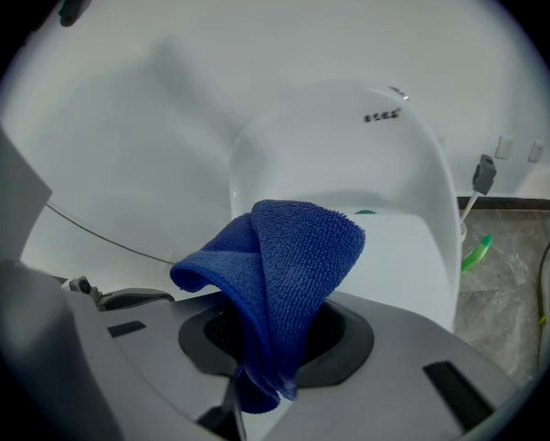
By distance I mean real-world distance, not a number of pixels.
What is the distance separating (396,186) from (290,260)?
215 millimetres

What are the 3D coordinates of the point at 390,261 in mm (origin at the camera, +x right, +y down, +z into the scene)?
(146, 52, 140)

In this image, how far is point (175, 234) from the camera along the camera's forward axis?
0.523 metres

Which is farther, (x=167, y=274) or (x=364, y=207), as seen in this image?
(x=167, y=274)

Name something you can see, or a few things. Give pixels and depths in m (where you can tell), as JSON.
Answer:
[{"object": "cloth", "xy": [283, 261]}, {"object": "lid", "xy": [398, 253], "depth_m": 0.137}]

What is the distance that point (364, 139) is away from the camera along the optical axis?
0.157 meters

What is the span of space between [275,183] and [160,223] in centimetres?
52.5

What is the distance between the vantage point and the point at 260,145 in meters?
0.237

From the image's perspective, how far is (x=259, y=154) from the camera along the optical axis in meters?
0.247

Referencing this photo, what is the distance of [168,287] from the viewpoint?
0.494 meters

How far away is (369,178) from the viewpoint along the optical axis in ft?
0.617

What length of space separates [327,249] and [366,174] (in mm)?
189

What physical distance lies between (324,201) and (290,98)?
0.621 feet

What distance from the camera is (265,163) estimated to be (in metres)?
0.255

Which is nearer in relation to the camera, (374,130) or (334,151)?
(374,130)

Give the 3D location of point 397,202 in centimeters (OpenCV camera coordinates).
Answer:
(19.7, -2.8, 17.5)

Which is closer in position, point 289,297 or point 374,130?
point 289,297

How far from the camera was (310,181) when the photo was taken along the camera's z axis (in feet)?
0.810
